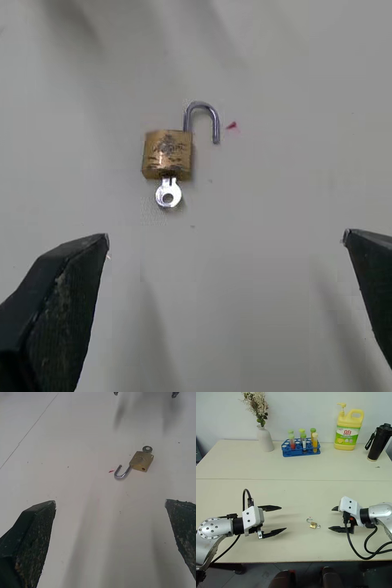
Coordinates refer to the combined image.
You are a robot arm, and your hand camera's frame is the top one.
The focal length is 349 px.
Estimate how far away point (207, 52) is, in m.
0.203
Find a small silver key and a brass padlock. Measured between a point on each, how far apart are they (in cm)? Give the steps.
Small silver key: at (168, 192), depth ≈ 16.5 cm
Brass padlock: at (168, 155), depth ≈ 16.4 cm
Offset in the image plane ≈ 1.7 cm
Depth offset = 16.5 − 16.4 = 0.1 cm
Straight-line distance = √(offset in the image plane² + depth offset²) = √(1.7² + 0.1²) = 1.7 cm
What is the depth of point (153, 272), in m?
0.152
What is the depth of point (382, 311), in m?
0.082
